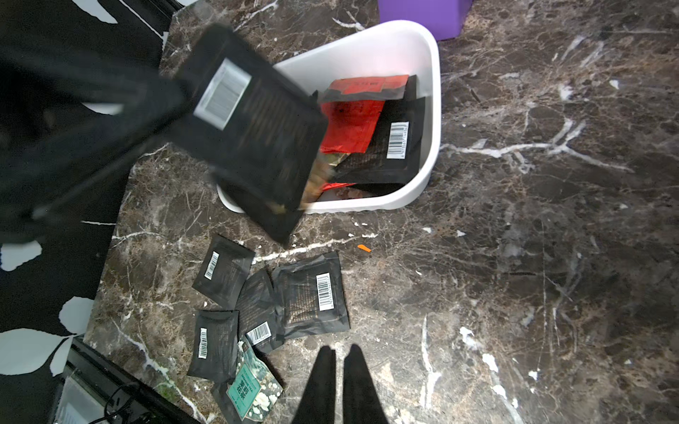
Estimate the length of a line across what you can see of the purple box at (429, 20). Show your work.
Physical size: about 8.8 cm
Edges: (380, 20), (464, 20)
Size in pixels = 464 - 380 = 84 px
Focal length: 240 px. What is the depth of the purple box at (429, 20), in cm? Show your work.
Distance = focal length * physical size / size in pixels = 240 * 8.8 / 84 = 25.1 cm
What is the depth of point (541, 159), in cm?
20.6
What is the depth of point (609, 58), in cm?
20.0
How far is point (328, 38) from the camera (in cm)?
34.0
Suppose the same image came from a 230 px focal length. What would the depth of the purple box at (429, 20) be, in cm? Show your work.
Distance = focal length * physical size / size in pixels = 230 * 8.8 / 84 = 24.1 cm
